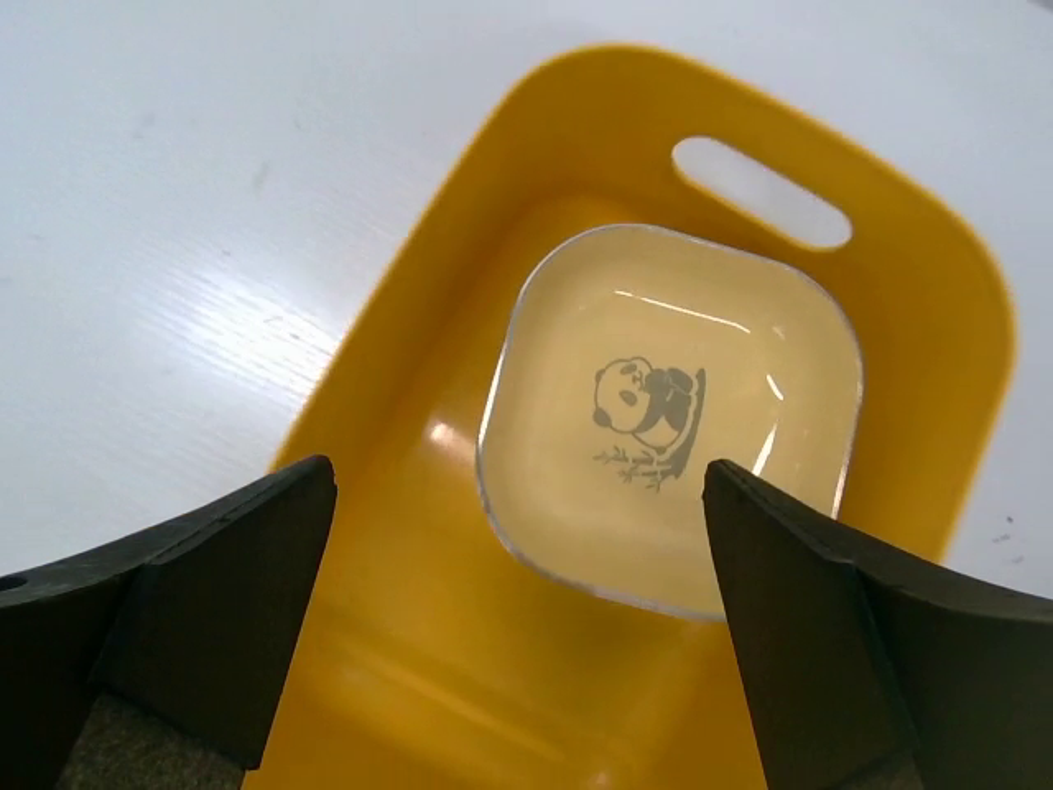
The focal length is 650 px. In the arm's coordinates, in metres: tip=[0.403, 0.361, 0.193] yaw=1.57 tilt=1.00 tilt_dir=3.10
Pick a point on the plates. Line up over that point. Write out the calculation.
Plates: pixel (667, 328)
Spot straight below the gripper: (509, 474)
Gap right in the picture ≈ 0.071 m
Gap up in the picture ≈ 0.065 m
Picture right, in the arm's axes = (cos(yaw), sin(yaw)) = (cos(1.57), sin(1.57)) = (0.001, 1.000)
Picture up, in the arm's axes = (-sin(yaw), cos(yaw)) = (-1.000, 0.001)
Move = gap right * picture right + gap up * picture up = 0.071 * (0.001, 1.000) + 0.065 * (-1.000, 0.001) = (-0.065, 0.071) m
Goal = tip + move = (0.403, 0.361) + (-0.065, 0.071) = (0.338, 0.432) m
Length of the move = sqrt((-0.065)^2 + 0.071^2) = 0.096 m
Lined up before moving (within 0.02 m)? 0.096 >= 0.02, so no
